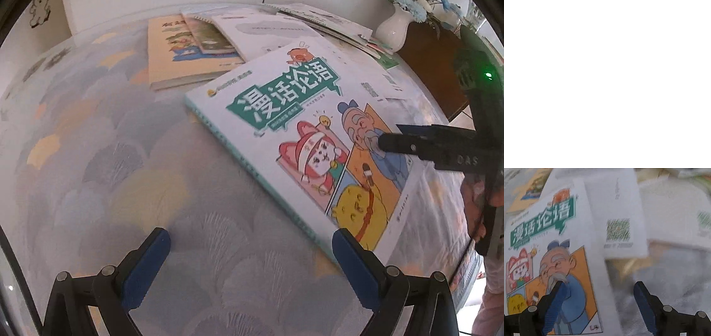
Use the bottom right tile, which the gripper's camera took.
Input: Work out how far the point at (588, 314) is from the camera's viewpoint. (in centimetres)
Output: Around 9.9 cm.
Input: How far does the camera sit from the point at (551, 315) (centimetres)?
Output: Around 7.3 cm.
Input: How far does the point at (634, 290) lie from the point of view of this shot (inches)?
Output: Around 4.0 in.
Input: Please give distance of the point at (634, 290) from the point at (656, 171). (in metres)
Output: Around 0.169 m.
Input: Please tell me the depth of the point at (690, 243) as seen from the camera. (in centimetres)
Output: Around 10.3 cm.
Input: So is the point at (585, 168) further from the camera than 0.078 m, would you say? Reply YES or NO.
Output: YES.
